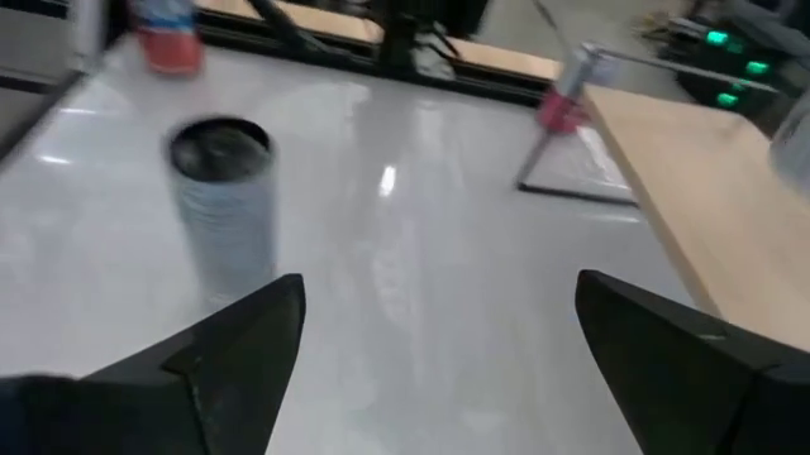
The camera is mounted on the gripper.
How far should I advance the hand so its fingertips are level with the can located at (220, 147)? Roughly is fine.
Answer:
Estimated 5in.
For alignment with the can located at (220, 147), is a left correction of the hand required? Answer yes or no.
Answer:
Yes.
